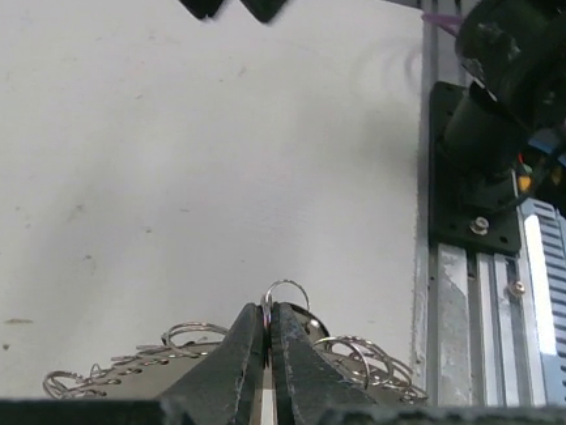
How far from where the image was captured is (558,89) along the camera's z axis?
34.7 cm

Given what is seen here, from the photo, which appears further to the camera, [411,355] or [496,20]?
[496,20]

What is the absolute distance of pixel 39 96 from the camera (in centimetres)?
41.2

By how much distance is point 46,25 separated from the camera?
0.47 metres

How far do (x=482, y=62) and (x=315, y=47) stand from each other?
20.3 centimetres

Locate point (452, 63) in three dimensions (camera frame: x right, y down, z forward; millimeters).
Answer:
(178, -155, 552)

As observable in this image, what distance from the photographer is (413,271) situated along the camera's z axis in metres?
0.36

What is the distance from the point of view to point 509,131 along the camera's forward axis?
1.271ft

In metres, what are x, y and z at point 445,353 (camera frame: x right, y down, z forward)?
(0.105, 0.091, 0.327)

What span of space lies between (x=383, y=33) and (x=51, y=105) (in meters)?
0.35

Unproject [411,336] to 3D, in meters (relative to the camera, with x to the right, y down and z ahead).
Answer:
(0.083, 0.080, 0.328)

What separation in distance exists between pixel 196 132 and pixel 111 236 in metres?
0.12

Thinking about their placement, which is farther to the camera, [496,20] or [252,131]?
[252,131]

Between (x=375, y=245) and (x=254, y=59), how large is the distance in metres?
0.23

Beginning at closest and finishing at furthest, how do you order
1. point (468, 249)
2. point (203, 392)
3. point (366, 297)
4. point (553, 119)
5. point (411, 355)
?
point (203, 392) → point (411, 355) → point (366, 297) → point (553, 119) → point (468, 249)

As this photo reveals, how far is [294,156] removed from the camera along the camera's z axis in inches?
16.46

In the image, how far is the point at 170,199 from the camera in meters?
0.37

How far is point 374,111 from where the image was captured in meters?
0.47

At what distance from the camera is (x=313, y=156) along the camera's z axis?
0.42 metres

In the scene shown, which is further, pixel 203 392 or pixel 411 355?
pixel 411 355

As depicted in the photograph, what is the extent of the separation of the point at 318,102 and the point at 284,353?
390 mm

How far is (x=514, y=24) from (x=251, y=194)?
20.8 cm

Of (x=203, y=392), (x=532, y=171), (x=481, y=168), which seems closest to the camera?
(x=203, y=392)
